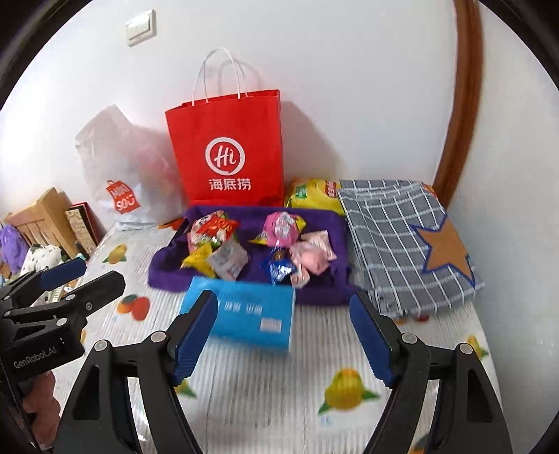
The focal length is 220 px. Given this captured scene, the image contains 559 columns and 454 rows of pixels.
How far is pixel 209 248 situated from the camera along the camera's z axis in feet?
1.09

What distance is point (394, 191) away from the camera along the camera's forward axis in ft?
1.51

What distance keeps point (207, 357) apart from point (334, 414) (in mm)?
191

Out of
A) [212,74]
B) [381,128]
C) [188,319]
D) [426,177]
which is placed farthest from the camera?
[426,177]

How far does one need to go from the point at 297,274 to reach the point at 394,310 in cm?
16.1

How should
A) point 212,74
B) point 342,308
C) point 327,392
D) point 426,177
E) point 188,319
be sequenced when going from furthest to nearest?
point 426,177 > point 212,74 > point 342,308 > point 327,392 > point 188,319

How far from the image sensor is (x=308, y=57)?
1.101 feet

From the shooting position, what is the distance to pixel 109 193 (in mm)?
396

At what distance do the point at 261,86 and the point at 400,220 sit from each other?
0.43 metres

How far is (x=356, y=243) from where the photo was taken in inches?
14.18

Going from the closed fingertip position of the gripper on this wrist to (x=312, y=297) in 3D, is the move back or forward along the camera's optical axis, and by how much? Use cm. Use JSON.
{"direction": "forward", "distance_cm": 18.4}

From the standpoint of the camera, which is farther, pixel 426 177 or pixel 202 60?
pixel 426 177

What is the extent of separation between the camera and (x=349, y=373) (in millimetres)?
240

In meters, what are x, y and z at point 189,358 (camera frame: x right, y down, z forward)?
(-0.038, 0.049, 0.072)

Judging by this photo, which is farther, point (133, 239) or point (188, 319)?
point (133, 239)

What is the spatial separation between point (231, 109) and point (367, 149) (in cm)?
34.3

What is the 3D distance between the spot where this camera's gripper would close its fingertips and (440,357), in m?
0.09

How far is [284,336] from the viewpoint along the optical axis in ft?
0.77

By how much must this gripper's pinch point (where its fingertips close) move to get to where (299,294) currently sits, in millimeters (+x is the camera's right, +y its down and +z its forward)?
(23, 49, 184)

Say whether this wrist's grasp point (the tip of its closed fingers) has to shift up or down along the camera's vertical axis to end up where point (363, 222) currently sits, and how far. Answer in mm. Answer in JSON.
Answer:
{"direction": "up", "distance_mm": 64}

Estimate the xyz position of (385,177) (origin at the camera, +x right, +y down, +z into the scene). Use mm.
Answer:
(282, -166, 532)

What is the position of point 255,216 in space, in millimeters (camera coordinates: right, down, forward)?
(-61, -46, 471)

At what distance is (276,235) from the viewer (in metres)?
0.37

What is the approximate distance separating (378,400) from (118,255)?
0.58 m

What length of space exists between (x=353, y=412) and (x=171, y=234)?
495mm

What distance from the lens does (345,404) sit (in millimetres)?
206
